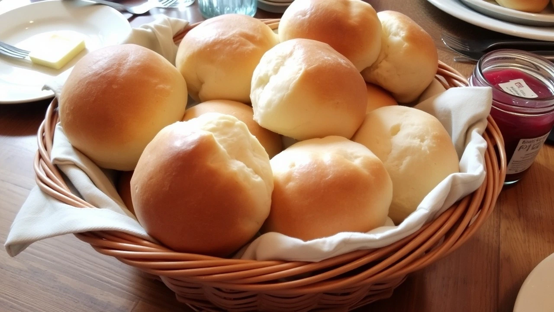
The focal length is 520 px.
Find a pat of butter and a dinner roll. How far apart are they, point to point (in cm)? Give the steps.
Pat of butter: at (57, 51), depth ≈ 48.6 cm
Dinner roll: at (203, 186), depth ≈ 26.7 cm
Difference in the image plane ≈ 20.2 cm
Depth difference = 48.6 - 26.7 = 21.9 cm
Distance = √(difference in the image plane² + depth difference²) = √(20.2² + 21.9²) = 29.8 cm
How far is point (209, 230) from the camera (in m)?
0.267
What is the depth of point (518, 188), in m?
0.385
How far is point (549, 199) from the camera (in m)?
0.376
